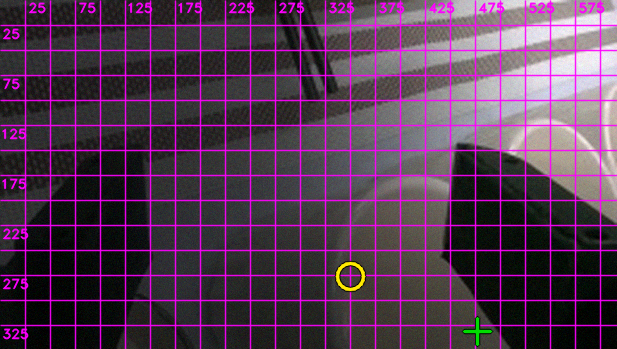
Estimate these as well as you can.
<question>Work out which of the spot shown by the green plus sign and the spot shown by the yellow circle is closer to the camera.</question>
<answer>the spot shown by the green plus sign</answer>
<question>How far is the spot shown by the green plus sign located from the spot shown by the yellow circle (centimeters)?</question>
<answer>5.4 cm</answer>
